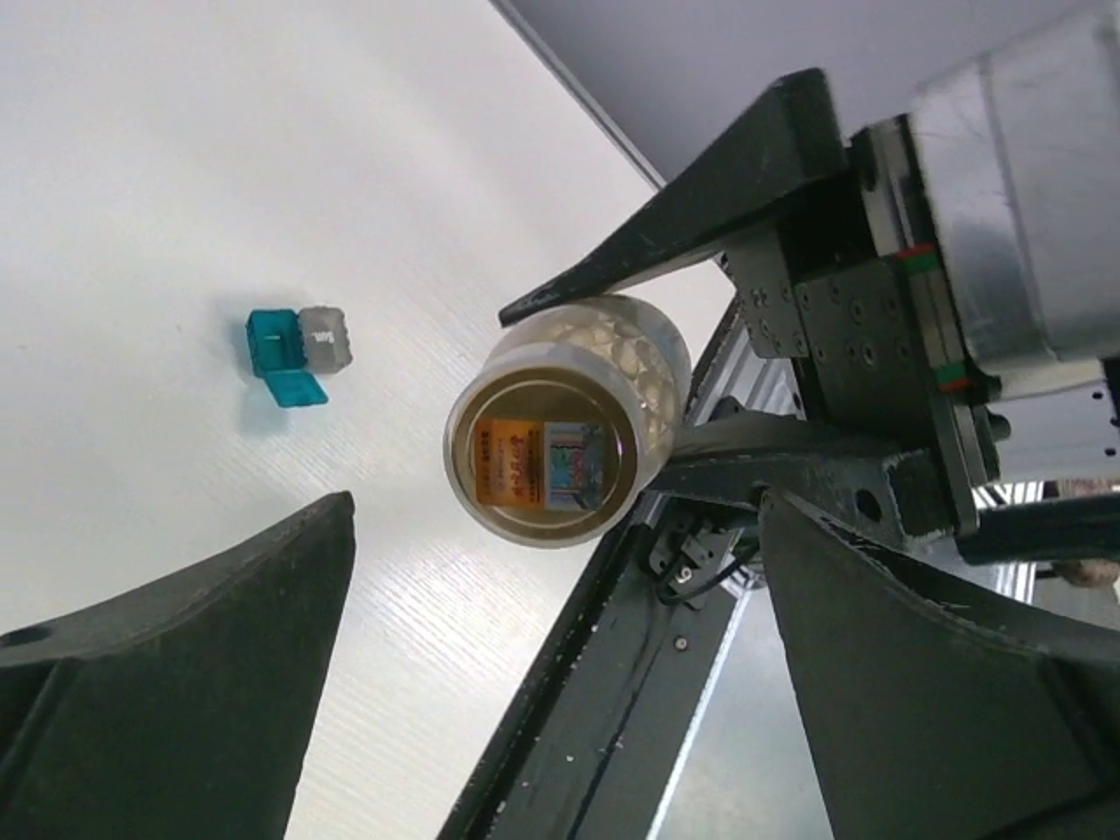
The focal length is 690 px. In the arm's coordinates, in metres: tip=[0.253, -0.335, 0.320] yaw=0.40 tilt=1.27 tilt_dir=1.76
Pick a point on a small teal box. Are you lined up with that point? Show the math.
Small teal box: pixel (282, 342)
Going straight down, the gripper lands at: (557, 506)
Offset right in the picture ≈ -0.016 m
Offset up in the picture ≈ 0.151 m
Picture right, in the arm's axes = (cos(yaw), sin(yaw)) = (cos(0.40), sin(0.40)) = (0.921, 0.389)
Picture up, in the arm's axes = (-sin(yaw), cos(yaw)) = (-0.389, 0.921)
Move = offset right * picture right + offset up * picture up = -0.016 * (0.921, 0.389) + 0.151 * (-0.389, 0.921) = (-0.073, 0.133) m
Target = tip + move = (0.253, -0.335) + (-0.073, 0.133) = (0.180, -0.202) m
Length of the move = sqrt((-0.073)^2 + 0.133^2) = 0.152 m
Lined up (within 0.02 m)? 0.152 >= 0.02, so no
